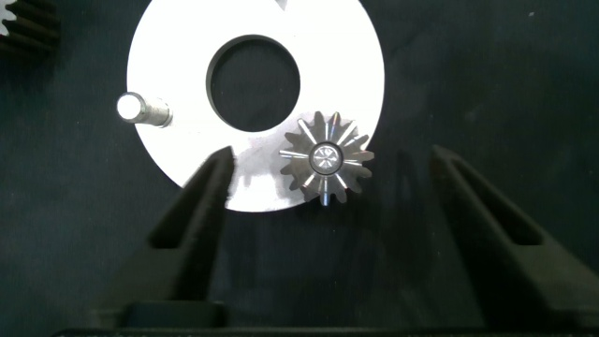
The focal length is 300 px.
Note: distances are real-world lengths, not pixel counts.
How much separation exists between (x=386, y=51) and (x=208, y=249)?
0.14 meters

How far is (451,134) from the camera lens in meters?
0.17

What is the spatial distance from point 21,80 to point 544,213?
0.31 m

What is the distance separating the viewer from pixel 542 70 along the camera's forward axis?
0.528ft

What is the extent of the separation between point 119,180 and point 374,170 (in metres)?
0.15

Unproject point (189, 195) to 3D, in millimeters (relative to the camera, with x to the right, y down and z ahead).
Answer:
(-36, 8, 95)

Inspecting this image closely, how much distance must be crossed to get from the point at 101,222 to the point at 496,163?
23.2 centimetres

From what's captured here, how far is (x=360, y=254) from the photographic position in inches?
6.88

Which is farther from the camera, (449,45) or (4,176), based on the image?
(4,176)

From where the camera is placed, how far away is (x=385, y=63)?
165 mm

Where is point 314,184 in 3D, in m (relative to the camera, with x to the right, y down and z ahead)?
(0.005, 0.007, 0.136)

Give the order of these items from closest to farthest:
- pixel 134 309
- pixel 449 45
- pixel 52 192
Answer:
pixel 134 309 → pixel 449 45 → pixel 52 192

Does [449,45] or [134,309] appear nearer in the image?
[134,309]

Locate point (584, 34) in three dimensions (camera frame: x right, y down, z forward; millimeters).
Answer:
(147, -71, 159)

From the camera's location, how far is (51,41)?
0.562ft

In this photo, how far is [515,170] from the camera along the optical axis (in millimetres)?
166

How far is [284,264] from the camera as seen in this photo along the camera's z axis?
17.8 centimetres

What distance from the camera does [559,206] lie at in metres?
0.17

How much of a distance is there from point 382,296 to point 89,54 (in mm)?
220

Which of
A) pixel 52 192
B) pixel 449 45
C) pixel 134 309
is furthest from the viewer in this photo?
pixel 52 192

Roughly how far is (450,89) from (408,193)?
0.06 metres

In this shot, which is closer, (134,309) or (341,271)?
(134,309)

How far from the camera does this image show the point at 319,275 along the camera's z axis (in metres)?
0.18
